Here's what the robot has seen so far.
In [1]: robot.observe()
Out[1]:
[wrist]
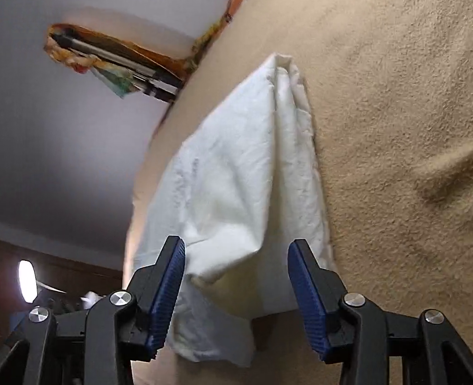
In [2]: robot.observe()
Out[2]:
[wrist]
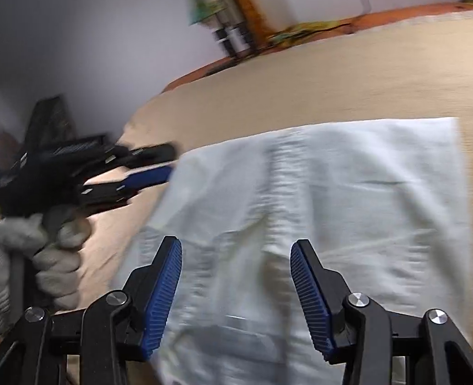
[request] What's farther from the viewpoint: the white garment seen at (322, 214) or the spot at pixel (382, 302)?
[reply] the white garment seen at (322, 214)
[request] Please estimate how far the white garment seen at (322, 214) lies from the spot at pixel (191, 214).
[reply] 13.0 cm
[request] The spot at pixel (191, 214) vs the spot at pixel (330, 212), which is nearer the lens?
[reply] the spot at pixel (330, 212)
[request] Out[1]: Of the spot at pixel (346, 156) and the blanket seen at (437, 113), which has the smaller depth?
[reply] the blanket seen at (437, 113)
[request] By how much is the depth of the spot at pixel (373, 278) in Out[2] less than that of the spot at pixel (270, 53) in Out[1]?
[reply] 10.9 cm
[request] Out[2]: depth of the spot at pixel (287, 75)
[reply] 38.4 cm
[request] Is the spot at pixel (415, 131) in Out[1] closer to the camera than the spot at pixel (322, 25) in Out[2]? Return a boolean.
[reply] true
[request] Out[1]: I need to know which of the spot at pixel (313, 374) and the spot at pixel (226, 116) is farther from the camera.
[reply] the spot at pixel (226, 116)
